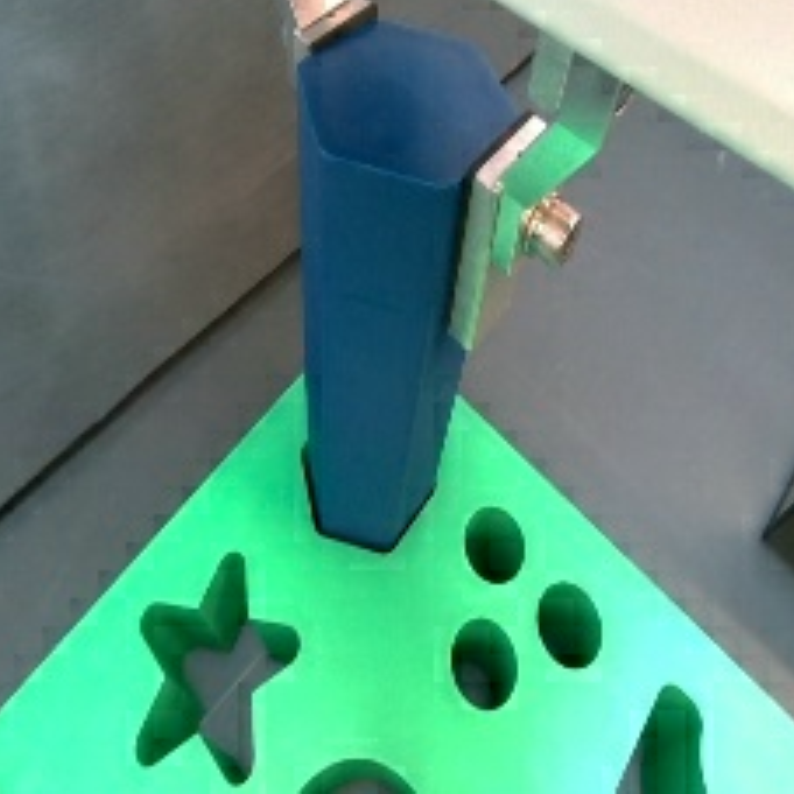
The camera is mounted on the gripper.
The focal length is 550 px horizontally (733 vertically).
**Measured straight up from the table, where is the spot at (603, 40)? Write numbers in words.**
eight inches

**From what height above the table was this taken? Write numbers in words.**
nine inches

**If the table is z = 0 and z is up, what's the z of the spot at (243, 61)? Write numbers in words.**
three inches

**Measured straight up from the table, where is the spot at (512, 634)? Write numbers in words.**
two inches

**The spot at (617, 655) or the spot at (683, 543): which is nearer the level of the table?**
the spot at (683, 543)

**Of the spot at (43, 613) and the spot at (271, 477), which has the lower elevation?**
the spot at (43, 613)

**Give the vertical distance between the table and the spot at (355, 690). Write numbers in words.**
two inches

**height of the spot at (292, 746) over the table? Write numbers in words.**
two inches

